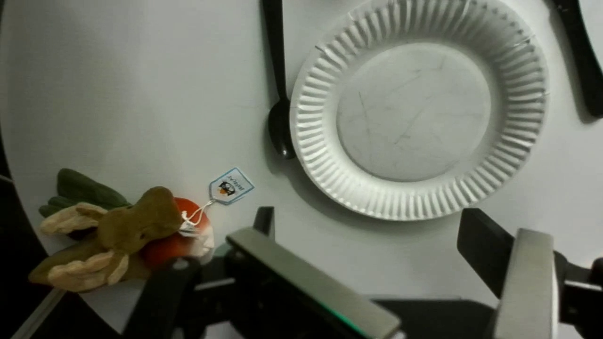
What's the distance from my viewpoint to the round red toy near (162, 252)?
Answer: 13.9 inches
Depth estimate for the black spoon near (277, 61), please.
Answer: 12.2 inches
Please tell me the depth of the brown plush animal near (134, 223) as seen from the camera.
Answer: 12.4 inches
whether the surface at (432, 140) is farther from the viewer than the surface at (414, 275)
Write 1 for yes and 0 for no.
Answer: 0
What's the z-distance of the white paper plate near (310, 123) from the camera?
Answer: 12.9 inches
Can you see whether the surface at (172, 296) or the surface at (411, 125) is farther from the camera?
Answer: the surface at (411, 125)
